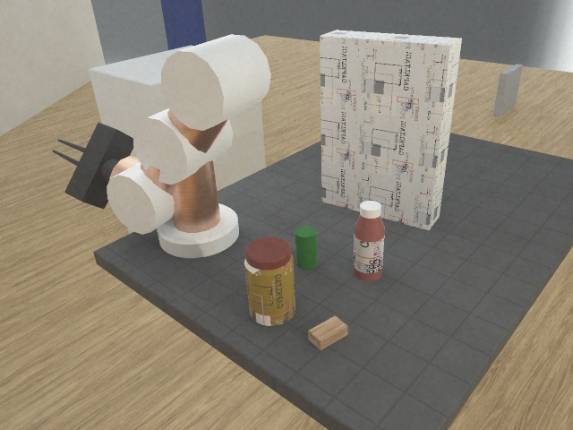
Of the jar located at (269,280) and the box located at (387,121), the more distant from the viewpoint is the box.
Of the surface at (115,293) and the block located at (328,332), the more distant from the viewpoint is the surface at (115,293).
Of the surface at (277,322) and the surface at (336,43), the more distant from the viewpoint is the surface at (336,43).
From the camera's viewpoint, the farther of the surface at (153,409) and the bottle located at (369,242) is the surface at (153,409).
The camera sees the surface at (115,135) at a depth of 88.2 centimeters.
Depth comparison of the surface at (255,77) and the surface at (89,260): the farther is the surface at (89,260).
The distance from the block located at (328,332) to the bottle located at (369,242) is 15.3 centimeters.
